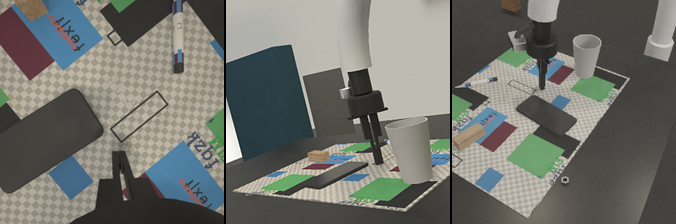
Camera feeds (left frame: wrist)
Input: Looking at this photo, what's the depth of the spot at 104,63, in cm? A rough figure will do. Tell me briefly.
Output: It's roughly 17 centimetres from the lens.
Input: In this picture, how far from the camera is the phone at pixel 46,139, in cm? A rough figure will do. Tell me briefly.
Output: 16 centimetres, roughly.
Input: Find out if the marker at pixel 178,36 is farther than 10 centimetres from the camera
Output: yes
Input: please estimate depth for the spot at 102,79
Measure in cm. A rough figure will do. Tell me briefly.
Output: Somewhere near 17 centimetres.
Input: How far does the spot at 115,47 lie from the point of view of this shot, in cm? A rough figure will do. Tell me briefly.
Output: Maybe 17 centimetres.
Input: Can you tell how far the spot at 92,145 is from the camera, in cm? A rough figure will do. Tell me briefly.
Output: The camera is 17 centimetres from the spot at 92,145.
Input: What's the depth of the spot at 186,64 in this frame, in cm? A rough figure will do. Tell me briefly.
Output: I'd say 17 centimetres.
